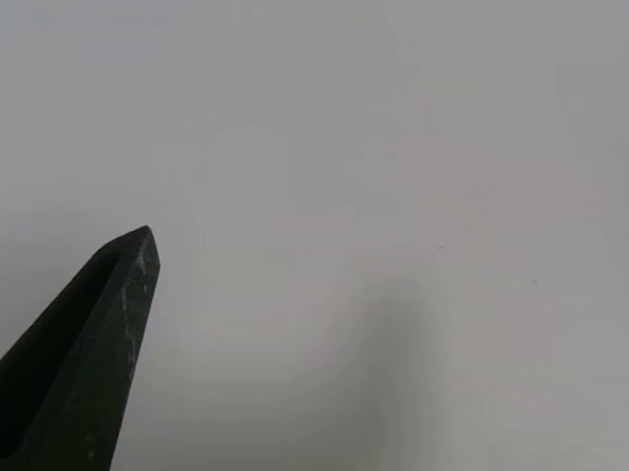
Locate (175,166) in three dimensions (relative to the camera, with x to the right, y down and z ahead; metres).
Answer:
(-0.050, -0.025, 0.251)

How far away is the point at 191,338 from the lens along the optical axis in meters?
0.224

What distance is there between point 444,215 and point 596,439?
0.286ft

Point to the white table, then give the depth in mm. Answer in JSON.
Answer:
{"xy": [354, 104], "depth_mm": 255}

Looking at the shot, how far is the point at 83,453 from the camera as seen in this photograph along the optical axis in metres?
0.088

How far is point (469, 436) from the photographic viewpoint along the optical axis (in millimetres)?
202

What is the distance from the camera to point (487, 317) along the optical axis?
0.217 metres

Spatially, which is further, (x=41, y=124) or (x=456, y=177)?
(x=41, y=124)

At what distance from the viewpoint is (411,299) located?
8.74 inches

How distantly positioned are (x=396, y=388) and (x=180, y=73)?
0.482 feet

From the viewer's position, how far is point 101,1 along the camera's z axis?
28.7 centimetres

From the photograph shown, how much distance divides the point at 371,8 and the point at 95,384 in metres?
0.218

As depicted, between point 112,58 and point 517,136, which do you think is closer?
point 517,136

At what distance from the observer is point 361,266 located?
228 mm

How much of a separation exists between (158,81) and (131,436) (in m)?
0.135

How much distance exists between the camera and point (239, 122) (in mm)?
257

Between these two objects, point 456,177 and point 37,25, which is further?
point 37,25

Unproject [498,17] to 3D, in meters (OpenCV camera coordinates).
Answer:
(0.072, -0.085, 0.265)
